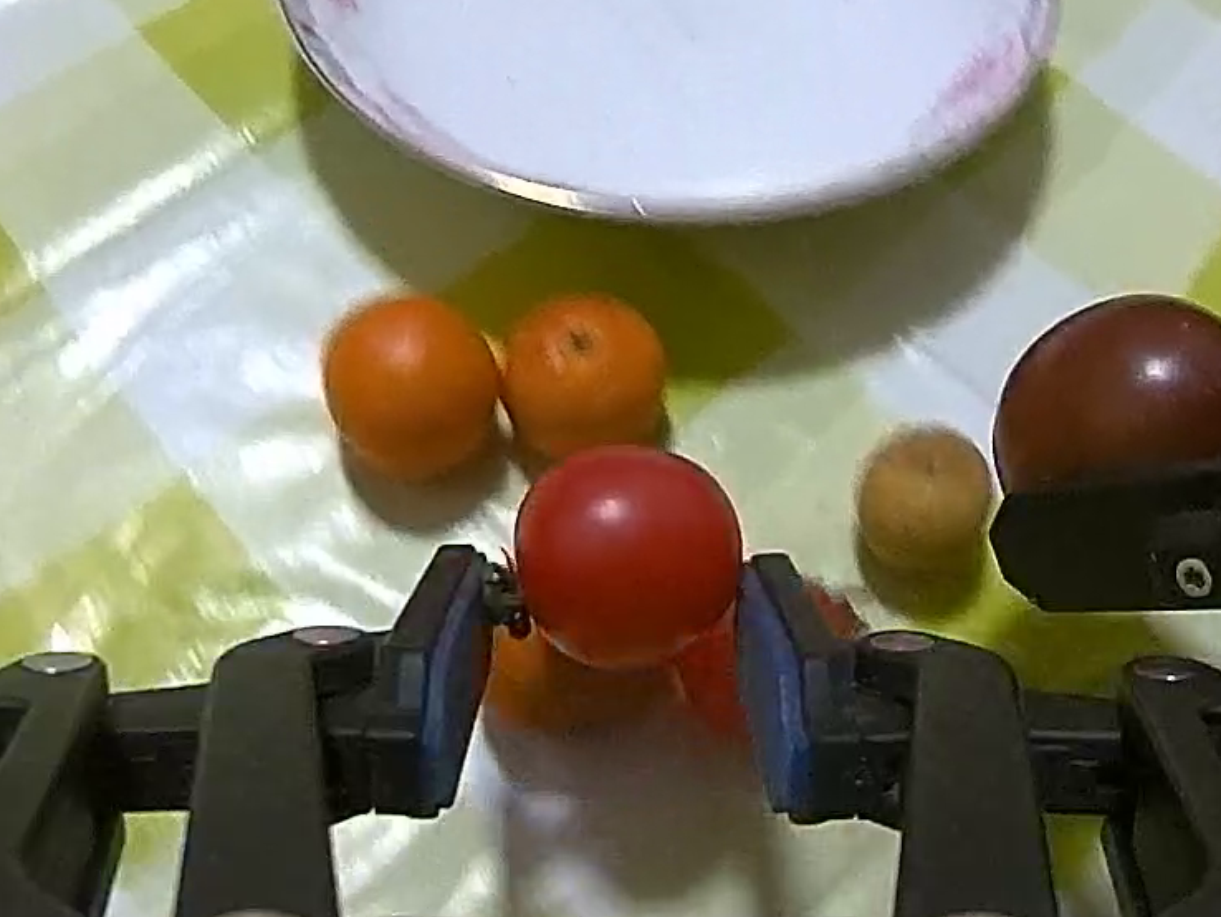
Which 3D move takes the small orange at 406,371 to the red tomato at 626,543, stated as camera left/right, up/down and forward/back distances? I need it in centimeters. Round it. Right 4 cm / down 2 cm / back 7 cm
For grasp planning: is the width of the small orange at 406,371 less than 1 cm? Yes or no? No
Is the 5 cm finger gap wide enough to fit the red tomato at 626,543? Yes or no? Yes
